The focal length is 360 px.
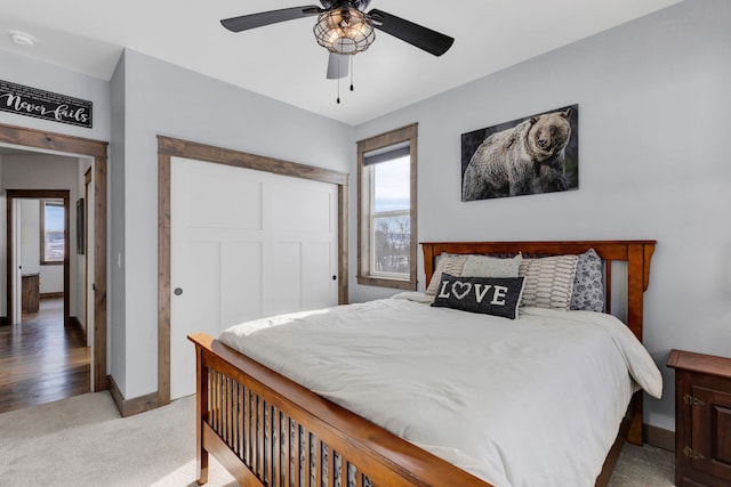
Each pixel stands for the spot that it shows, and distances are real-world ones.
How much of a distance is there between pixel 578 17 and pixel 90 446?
13.1 feet

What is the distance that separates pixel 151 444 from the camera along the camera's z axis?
7.31ft

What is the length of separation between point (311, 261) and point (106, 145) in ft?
6.79

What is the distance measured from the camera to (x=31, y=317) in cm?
575

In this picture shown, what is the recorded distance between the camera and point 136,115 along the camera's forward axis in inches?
106

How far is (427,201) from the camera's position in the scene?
3479 mm

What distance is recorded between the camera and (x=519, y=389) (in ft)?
3.64

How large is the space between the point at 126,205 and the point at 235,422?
1889 millimetres

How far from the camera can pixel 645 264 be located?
2211 millimetres

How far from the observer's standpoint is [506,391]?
1084mm

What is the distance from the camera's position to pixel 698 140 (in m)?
2.08

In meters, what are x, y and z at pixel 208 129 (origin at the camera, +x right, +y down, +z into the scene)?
(-1.34, -0.97, 3.08)

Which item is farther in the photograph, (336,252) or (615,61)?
(336,252)

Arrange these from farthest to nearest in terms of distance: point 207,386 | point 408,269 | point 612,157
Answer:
point 408,269 > point 612,157 > point 207,386

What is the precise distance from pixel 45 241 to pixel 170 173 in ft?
23.9

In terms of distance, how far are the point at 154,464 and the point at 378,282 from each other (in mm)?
2456

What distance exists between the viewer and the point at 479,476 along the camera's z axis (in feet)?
2.61

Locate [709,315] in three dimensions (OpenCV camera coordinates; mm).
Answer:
(1954, 408, 2055)

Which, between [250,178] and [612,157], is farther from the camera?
[250,178]

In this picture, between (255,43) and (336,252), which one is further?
(336,252)

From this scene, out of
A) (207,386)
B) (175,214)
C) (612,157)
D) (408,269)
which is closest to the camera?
(207,386)

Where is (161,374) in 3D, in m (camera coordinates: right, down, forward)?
(-1.56, 1.00, 2.76)

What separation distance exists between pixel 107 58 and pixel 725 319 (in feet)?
14.4
